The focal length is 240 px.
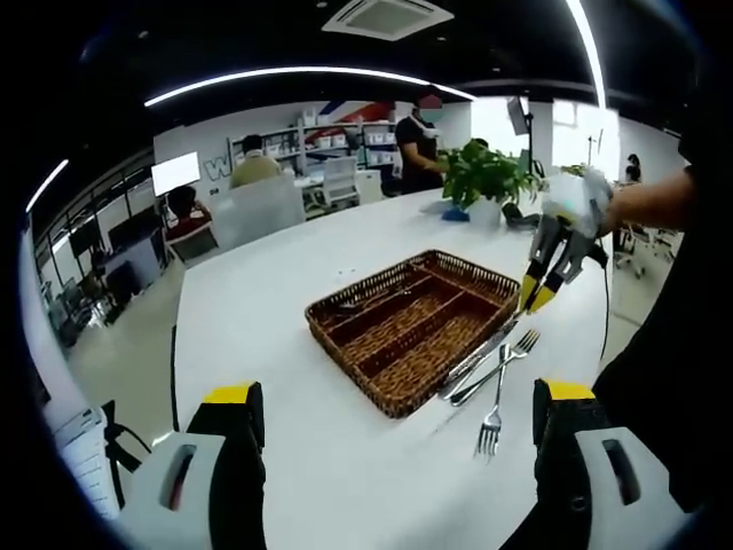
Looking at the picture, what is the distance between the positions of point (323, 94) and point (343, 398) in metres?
5.790

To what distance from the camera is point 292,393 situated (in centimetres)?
31.0

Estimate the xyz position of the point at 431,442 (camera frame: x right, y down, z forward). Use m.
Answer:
(0.051, 0.191, 0.241)

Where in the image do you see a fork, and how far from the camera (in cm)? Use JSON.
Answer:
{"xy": [493, 418], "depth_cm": 25.8}

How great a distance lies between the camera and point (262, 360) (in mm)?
366

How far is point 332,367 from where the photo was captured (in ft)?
1.166

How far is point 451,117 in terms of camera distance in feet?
16.578

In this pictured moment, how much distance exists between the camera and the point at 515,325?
40.4cm

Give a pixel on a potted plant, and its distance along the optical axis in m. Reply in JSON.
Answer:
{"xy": [493, 172], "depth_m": 0.685}

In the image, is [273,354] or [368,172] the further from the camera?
[368,172]

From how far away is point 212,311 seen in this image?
19.50 inches

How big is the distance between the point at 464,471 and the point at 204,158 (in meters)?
5.718

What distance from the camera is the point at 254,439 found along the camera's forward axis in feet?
0.225

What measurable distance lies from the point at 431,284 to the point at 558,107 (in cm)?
552.3

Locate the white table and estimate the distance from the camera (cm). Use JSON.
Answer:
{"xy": [263, 309], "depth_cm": 49.4}

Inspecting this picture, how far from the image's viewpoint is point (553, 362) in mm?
316

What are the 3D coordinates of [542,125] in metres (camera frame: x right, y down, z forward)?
(3.218, -3.300, 3.514)

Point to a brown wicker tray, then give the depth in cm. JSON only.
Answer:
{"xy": [344, 340], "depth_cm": 39.3}

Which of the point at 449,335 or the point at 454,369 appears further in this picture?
the point at 449,335

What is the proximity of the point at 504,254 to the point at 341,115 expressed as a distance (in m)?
5.579

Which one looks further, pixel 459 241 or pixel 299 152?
pixel 299 152
